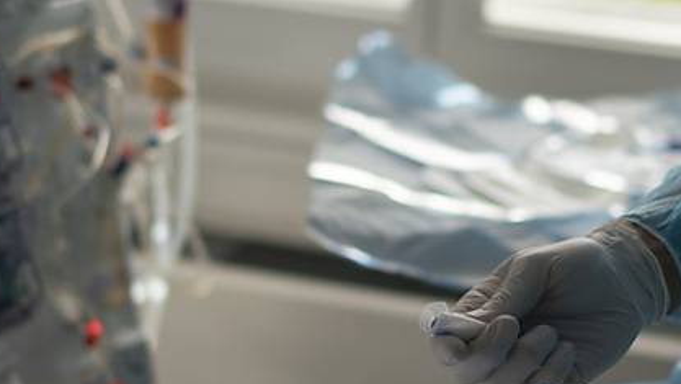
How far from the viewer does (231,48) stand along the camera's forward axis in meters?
2.62

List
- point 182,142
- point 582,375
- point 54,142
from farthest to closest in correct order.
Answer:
1. point 182,142
2. point 54,142
3. point 582,375

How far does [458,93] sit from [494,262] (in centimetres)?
53

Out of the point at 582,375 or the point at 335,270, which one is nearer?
the point at 582,375

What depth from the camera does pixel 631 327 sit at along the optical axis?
1.19 meters

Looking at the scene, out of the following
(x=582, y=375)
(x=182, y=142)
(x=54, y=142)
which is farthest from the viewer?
(x=182, y=142)

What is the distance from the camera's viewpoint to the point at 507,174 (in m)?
2.05

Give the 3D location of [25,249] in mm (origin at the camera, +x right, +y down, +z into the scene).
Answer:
(-325, 59, 1748)

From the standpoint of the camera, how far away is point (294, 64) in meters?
2.60

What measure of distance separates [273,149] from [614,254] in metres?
1.41

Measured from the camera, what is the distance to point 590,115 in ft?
7.54

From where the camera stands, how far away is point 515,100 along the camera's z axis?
2.49 metres

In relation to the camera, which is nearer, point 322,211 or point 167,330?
point 322,211

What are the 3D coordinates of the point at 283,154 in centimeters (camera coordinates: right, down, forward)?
(-9, -6, 256)

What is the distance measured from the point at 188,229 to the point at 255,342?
18 centimetres

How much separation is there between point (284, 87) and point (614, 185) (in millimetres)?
764

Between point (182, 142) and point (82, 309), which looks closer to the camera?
point (82, 309)

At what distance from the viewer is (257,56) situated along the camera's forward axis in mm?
2617

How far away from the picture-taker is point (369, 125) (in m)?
2.13

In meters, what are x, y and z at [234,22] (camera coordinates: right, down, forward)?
(-0.17, -0.27, 2.61)

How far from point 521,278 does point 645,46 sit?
1341 millimetres

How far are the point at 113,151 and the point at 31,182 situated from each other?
6.7 inches

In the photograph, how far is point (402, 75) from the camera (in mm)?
2277
